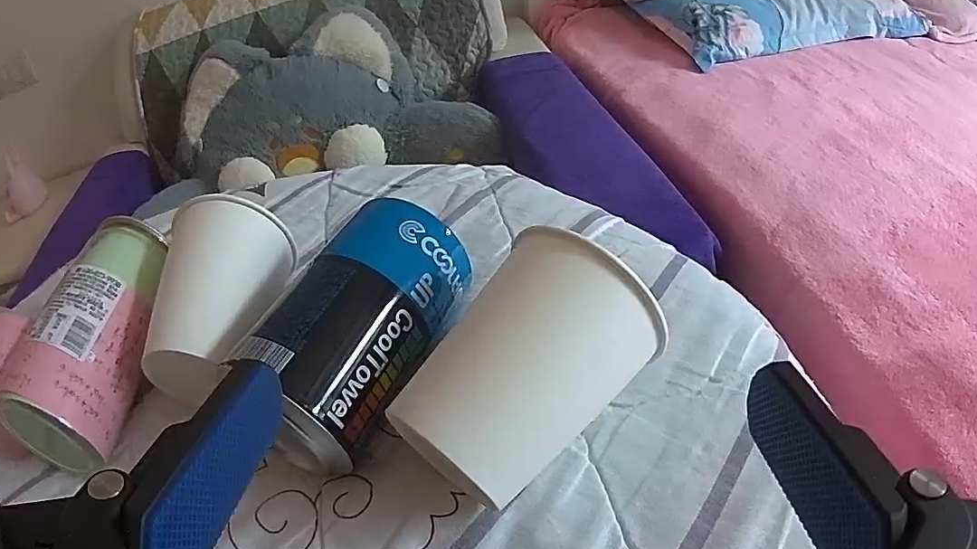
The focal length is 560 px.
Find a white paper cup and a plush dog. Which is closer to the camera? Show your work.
White paper cup: at (564, 325), depth: about 18.1 cm
Plush dog: at (333, 105), depth: about 80.5 cm
Comparison: 18.1 < 80.5
Answer: white paper cup
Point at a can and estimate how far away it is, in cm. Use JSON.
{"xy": [378, 297], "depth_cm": 20.9}
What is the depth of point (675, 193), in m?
0.581
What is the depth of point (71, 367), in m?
0.184
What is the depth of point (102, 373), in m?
0.198
